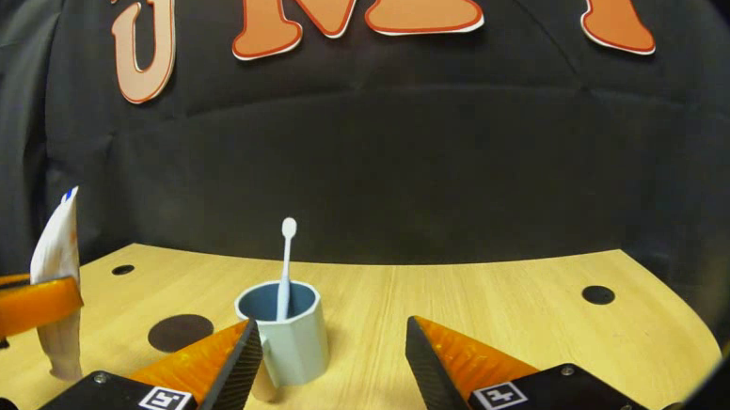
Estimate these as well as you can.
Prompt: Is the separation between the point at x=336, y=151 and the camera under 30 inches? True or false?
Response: True.

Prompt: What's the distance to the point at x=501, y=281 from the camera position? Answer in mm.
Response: 409 millimetres.

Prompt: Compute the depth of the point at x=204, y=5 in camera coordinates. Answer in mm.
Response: 339 millimetres.

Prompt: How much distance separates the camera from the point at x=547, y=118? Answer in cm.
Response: 34 centimetres.

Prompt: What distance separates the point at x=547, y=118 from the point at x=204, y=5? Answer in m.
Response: 0.56 metres.

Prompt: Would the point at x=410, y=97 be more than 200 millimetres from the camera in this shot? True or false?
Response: True.

